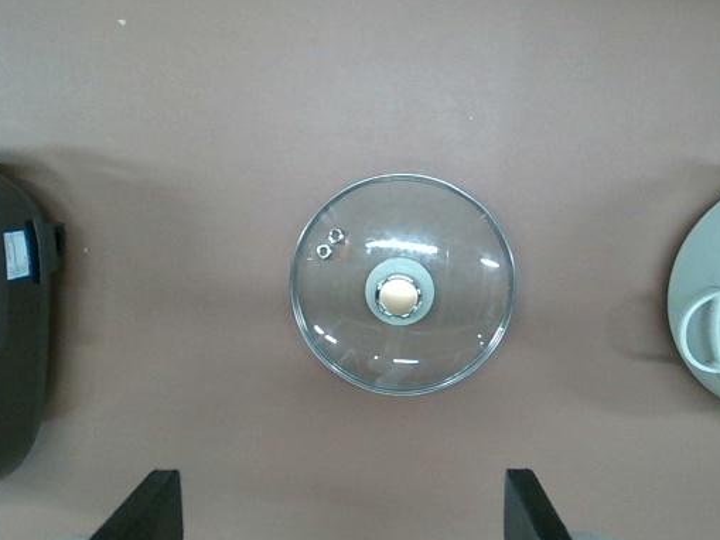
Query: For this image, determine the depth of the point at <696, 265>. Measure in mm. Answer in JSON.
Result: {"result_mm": 495}
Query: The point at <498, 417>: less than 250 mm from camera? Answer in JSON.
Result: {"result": false}
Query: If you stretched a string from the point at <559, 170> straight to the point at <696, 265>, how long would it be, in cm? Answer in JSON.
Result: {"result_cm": 15.8}
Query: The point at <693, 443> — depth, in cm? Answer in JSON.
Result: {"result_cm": 58.3}
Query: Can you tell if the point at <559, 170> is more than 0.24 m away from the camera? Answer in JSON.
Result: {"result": true}
